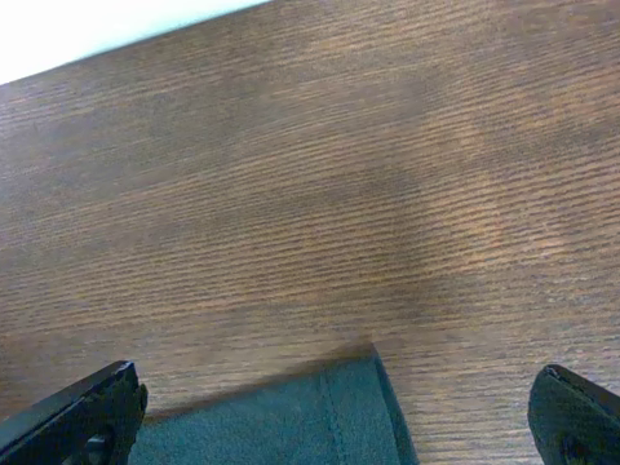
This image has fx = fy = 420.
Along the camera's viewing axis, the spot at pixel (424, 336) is 6.1 inches out.
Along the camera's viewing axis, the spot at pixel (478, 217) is 6.2 inches out.
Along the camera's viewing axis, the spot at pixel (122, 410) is 3.5 inches out.
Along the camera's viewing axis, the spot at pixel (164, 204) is 7.9 inches out.
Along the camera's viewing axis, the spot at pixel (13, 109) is 9.6 inches out.
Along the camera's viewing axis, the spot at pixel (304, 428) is 6.4 inches out.
